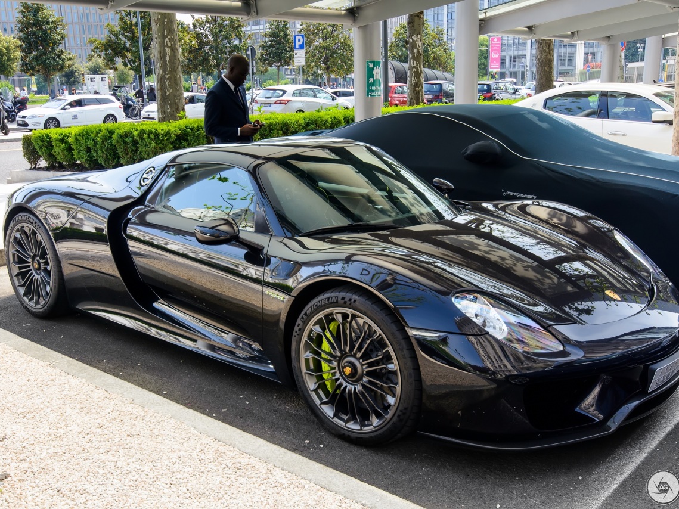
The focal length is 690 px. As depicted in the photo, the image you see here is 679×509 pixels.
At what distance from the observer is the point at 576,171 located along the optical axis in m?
4.90

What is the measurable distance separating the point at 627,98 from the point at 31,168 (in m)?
10.6

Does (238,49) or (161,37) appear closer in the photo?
(161,37)

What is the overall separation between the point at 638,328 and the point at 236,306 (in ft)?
5.94

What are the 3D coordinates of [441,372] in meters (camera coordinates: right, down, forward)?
(0.39, 0.45, 2.62)

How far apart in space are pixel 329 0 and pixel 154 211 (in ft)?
26.7

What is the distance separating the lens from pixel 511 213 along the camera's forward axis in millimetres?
4016

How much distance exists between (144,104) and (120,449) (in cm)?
3599

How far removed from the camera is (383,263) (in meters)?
2.91

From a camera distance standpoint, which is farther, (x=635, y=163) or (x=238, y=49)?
(x=238, y=49)

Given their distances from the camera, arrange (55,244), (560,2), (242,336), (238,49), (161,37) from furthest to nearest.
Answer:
(238,49)
(560,2)
(161,37)
(55,244)
(242,336)

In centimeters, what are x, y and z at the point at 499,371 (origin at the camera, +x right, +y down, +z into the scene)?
(59, 43, 255)

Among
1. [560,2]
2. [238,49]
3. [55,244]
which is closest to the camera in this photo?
[55,244]

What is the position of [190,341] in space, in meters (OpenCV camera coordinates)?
(-0.78, 0.46, 3.62)

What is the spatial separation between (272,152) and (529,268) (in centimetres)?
153

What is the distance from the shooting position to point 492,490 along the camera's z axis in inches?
104

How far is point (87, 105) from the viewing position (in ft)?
87.3

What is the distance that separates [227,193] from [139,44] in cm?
4277

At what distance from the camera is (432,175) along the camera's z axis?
17.7 ft

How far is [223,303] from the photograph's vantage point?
342 centimetres

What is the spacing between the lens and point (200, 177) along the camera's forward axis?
386 centimetres

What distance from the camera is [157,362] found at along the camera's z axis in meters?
4.04
